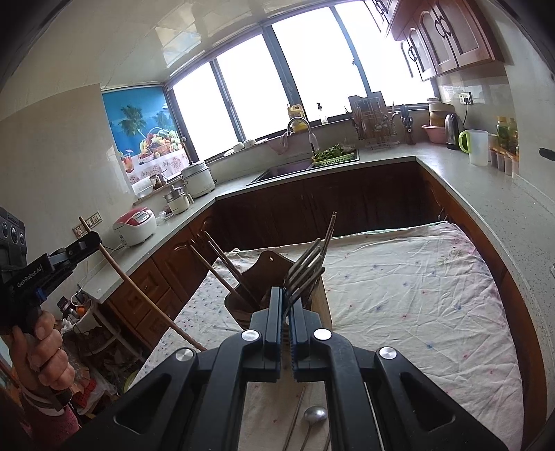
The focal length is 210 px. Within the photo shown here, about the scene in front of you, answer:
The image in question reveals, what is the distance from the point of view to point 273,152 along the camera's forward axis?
179.5cm

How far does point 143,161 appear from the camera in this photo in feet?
5.414

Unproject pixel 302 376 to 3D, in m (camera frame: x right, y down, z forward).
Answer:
(0.008, 0.052, 0.067)

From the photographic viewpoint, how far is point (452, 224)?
0.462 metres

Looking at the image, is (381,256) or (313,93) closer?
(381,256)

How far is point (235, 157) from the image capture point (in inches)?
77.62

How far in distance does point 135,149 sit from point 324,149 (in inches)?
68.56

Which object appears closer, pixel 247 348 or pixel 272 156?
pixel 247 348

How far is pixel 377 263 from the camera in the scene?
0.476m

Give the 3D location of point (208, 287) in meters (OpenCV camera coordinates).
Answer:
(-0.230, 0.154, 0.626)

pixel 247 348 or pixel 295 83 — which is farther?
pixel 295 83

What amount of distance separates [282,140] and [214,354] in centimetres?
186.1

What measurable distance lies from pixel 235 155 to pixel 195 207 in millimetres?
761

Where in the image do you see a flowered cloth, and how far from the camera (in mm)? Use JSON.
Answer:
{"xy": [416, 295], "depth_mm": 355}

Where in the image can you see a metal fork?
[305,264]

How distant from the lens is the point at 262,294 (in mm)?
365

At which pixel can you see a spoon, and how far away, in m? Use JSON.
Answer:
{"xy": [315, 415], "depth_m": 0.228}

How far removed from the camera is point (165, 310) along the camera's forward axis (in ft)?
3.560

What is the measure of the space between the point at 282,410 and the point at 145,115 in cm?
250.7

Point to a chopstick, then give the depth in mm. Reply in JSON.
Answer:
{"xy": [294, 419], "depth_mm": 234}

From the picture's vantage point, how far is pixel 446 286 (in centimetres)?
33.4

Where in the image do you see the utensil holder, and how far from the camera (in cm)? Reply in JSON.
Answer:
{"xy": [271, 274], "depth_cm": 34.2}
